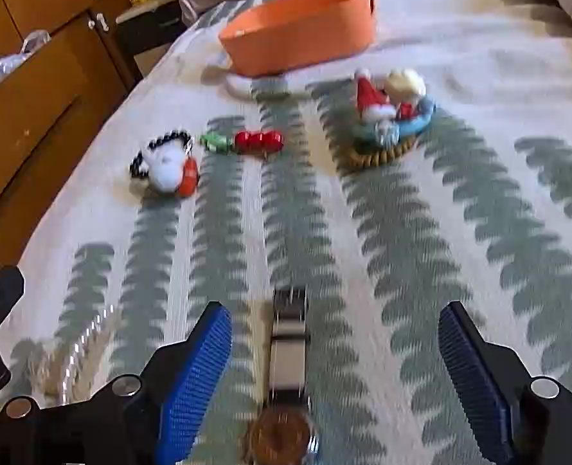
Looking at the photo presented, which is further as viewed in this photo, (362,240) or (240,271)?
(240,271)

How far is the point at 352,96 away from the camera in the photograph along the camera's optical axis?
361 millimetres

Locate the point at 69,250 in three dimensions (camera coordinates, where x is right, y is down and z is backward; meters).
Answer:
(-0.206, 0.020, -0.338)

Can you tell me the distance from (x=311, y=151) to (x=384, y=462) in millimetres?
254

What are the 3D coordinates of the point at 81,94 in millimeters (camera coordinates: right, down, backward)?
(-696, -442, -1146)

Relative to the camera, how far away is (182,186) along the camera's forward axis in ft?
1.114

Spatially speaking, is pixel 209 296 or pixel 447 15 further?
pixel 447 15

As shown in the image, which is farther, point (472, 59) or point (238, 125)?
point (238, 125)

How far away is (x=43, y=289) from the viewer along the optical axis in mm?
316

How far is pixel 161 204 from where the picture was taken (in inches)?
13.96

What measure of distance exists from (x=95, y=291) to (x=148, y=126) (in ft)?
0.787

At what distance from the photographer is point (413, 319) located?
0.189 m

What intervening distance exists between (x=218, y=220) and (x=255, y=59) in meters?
0.249

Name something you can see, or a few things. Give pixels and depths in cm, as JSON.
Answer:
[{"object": "orange bin", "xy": [301, 27], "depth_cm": 40.7}, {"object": "wristwatch", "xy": [285, 413], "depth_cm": 18.6}]

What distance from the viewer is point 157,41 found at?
1462 millimetres

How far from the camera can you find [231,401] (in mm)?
208

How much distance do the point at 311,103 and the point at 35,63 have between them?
3.243 feet

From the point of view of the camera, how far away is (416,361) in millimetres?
176
